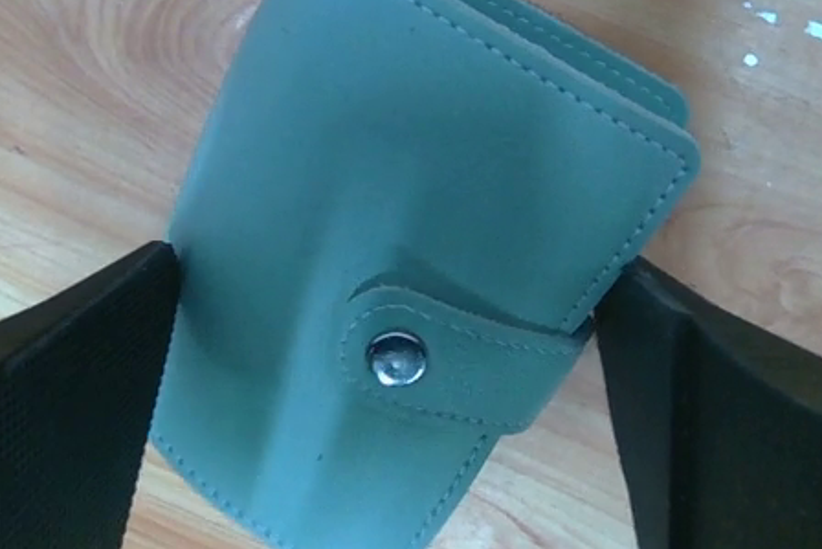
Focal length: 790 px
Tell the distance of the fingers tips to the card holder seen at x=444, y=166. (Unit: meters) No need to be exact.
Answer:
0.04
